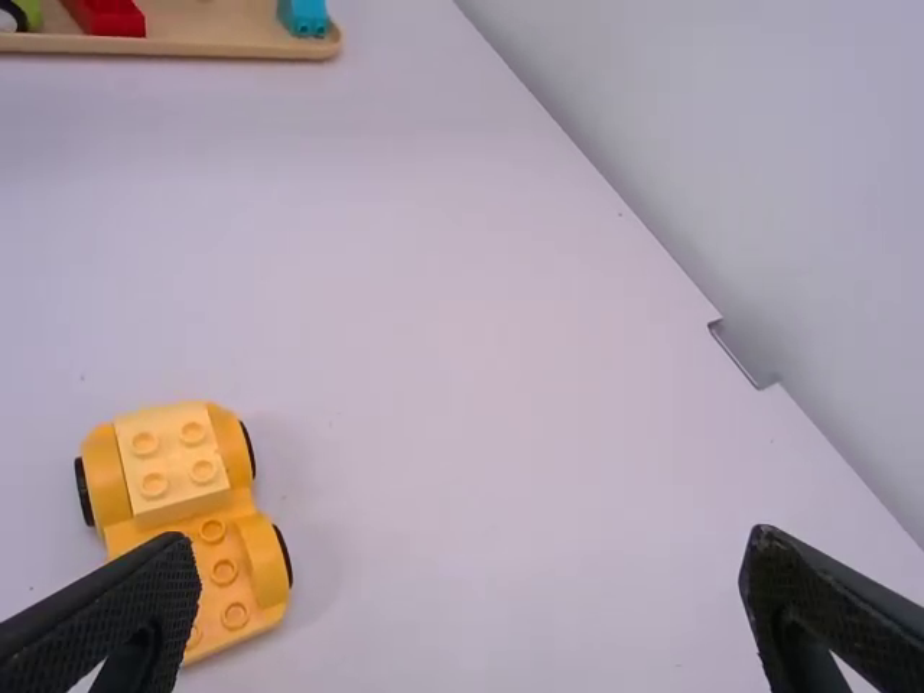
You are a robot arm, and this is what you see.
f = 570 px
Q: How long is a straight line from the fingertips to the yellow car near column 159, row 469?
A: 15.0 cm
Q: depth from camera for the red block
A: 36.9 cm
Q: Say the move that gets the fingers lined up with the red block.
A: 22.2 cm to the left and 10.9 cm up
